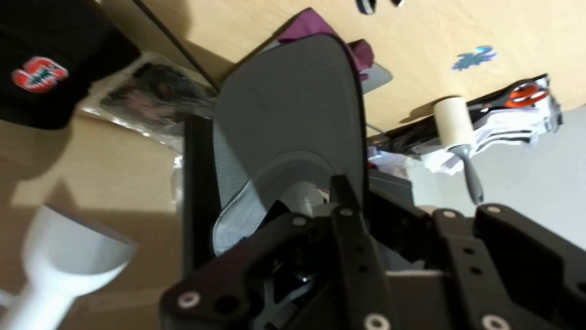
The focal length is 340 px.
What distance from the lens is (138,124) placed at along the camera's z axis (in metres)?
0.61

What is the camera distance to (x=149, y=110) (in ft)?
1.84

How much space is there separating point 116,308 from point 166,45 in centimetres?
44.1

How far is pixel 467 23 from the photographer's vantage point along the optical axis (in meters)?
0.48

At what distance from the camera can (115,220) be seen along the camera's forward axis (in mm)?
611

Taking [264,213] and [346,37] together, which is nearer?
[264,213]

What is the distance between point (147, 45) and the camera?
468 millimetres

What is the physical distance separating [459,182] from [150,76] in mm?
1051

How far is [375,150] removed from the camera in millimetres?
917

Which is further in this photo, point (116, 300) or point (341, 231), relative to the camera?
point (116, 300)

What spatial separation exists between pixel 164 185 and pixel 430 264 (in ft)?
2.22

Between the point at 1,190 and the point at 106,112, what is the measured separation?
0.19 metres

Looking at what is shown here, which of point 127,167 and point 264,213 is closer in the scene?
point 264,213

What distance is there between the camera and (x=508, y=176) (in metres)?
1.03

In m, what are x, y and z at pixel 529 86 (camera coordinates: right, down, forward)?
(0.483, -0.164, 0.692)

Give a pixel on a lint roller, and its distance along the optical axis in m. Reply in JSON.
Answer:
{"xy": [453, 122], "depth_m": 0.707}

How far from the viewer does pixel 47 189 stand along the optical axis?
0.55 metres

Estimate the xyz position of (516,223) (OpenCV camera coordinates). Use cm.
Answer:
(7.6, 2.0, 11.5)
